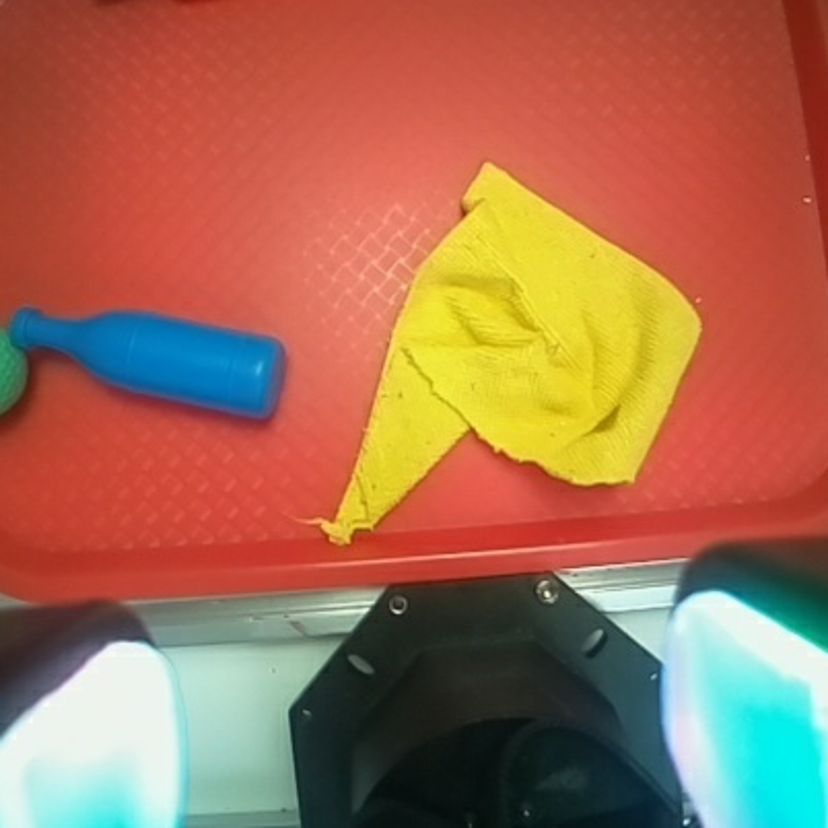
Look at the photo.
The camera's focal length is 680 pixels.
width of the smooth blue bottle in scene = 29 millimeters
